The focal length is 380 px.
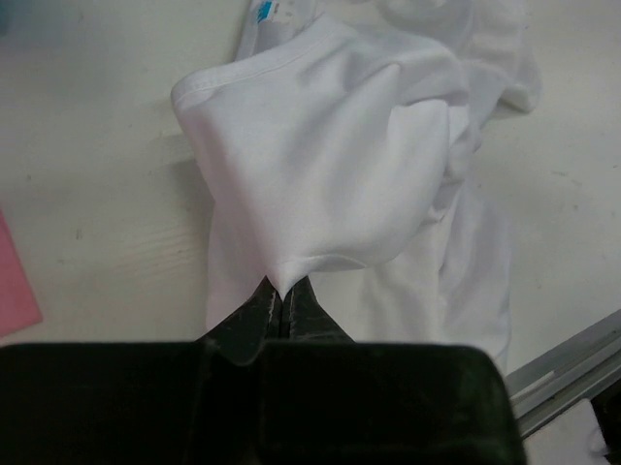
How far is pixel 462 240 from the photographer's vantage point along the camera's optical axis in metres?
0.29

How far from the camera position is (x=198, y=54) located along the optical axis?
10.67 inches

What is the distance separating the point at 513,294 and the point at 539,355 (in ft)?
0.18

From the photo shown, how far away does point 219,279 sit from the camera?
0.743 ft

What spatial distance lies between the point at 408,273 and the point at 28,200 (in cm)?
24.4

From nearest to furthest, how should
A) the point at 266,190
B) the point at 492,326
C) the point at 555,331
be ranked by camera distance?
the point at 266,190 → the point at 492,326 → the point at 555,331

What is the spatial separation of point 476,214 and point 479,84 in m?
0.12

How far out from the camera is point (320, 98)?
16.7 centimetres

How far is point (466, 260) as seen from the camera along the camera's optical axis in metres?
0.29

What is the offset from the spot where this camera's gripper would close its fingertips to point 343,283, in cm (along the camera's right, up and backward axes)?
(3.4, -1.6, -11.6)

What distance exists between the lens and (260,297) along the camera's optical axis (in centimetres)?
11.2

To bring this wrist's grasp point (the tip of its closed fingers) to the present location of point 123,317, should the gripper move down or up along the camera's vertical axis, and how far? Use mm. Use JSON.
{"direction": "down", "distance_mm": 32}

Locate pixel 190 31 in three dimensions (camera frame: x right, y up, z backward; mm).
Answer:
(-81, 148, -272)

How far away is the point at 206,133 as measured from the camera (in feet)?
0.49

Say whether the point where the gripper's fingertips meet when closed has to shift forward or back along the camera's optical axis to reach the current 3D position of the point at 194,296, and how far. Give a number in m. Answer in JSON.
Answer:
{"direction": "forward", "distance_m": 0.092}

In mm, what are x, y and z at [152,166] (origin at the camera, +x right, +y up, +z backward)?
(-98, 46, -248)

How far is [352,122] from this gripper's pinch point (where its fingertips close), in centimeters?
6.8

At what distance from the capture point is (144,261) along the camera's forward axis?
23.6 centimetres

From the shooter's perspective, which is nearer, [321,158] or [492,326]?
[321,158]

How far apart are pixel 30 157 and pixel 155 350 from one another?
0.25 metres

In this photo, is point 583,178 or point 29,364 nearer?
point 29,364

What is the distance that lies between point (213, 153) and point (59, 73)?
0.17m

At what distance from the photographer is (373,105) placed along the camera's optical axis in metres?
0.16

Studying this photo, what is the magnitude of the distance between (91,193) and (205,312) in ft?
0.34

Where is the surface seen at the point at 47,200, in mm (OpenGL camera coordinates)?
(-153, 22, -226)

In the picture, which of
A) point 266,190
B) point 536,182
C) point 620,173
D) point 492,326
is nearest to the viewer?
point 266,190

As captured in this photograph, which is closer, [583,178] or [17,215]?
[17,215]
